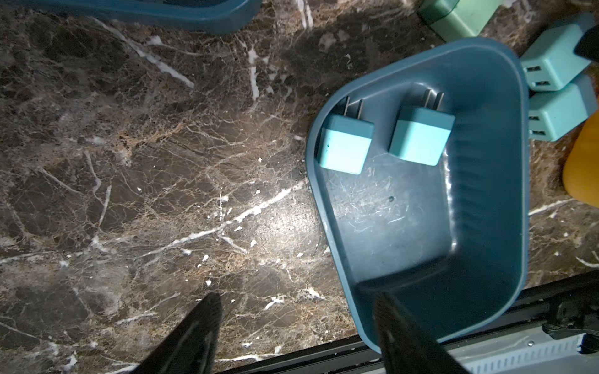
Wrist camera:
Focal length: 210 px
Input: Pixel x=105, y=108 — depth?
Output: around 17.9 centimeters
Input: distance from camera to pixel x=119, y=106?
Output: around 18.0 centimeters
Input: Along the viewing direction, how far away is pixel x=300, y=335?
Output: around 27.9 centimeters
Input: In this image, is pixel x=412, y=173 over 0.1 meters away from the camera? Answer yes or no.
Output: yes
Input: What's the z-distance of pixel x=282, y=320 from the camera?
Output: around 26.9 centimeters
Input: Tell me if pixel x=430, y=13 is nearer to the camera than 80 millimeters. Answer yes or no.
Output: no
